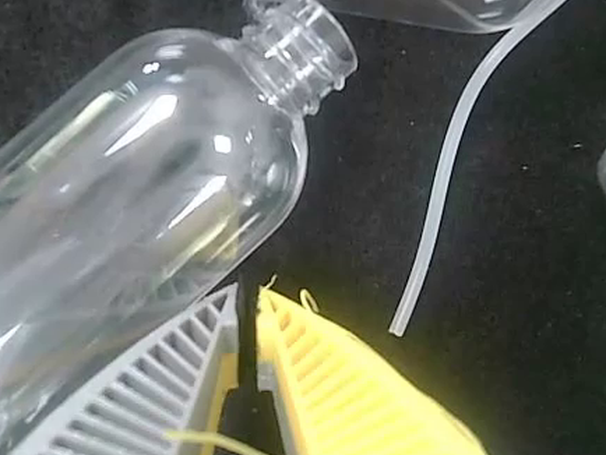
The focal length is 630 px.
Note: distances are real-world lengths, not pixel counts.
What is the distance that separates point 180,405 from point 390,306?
0.064 meters

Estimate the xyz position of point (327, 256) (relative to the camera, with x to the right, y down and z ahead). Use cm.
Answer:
(0.6, 0.7, 16.4)

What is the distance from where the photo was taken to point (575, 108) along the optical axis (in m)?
0.163

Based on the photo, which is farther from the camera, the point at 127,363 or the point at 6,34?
the point at 6,34

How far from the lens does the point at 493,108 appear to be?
16.5 cm

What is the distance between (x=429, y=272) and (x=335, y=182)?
0.034 m

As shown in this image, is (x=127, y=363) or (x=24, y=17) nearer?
(x=127, y=363)

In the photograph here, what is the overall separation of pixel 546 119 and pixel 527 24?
0.025 meters

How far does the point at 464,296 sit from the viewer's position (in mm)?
161

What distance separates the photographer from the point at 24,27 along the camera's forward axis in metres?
0.177

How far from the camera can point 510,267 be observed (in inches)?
6.36

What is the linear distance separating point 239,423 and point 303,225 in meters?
0.054

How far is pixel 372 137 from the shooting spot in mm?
166

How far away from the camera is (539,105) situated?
16.4cm

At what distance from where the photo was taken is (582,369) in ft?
0.518

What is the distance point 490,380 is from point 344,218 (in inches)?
2.19

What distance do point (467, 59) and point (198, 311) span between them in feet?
0.315

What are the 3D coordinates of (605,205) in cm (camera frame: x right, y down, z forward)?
(7.8, -0.6, 16.0)

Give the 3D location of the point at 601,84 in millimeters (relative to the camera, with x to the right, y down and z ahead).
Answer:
(78, -38, 163)

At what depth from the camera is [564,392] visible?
15.8 cm
